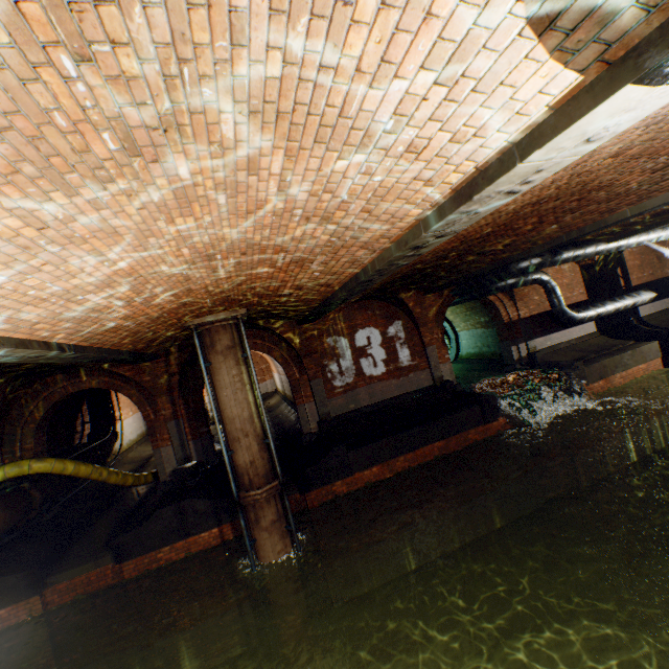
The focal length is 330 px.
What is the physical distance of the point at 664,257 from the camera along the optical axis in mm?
17625

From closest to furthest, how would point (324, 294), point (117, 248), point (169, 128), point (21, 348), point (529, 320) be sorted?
point (169, 128) < point (117, 248) < point (21, 348) < point (324, 294) < point (529, 320)

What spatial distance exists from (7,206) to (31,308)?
1.90 metres

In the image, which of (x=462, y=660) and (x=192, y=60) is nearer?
(x=192, y=60)

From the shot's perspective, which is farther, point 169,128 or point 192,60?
point 169,128

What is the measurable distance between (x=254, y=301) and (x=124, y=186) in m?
5.20

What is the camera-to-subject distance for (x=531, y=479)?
12.2 meters

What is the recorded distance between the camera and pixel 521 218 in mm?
6090

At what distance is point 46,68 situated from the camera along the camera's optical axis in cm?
130

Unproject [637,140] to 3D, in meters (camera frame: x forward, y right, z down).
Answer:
(3.72, 3.37, -2.16)

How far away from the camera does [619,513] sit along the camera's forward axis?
11.6 metres

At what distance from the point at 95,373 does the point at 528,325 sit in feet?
56.5

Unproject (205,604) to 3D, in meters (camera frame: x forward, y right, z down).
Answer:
(9.18, -3.54, 7.42)

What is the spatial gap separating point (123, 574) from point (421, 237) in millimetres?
11260

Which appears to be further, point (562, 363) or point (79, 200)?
point (562, 363)

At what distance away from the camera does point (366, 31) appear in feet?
4.67

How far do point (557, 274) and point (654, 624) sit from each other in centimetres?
1315

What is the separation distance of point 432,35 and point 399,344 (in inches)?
497

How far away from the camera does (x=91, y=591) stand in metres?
8.71

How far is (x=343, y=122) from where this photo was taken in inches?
77.4

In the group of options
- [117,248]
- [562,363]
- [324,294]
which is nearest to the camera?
[117,248]

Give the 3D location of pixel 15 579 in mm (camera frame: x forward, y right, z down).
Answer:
(8109, -7742, 5943)

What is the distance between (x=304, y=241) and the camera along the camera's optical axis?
12.8 feet
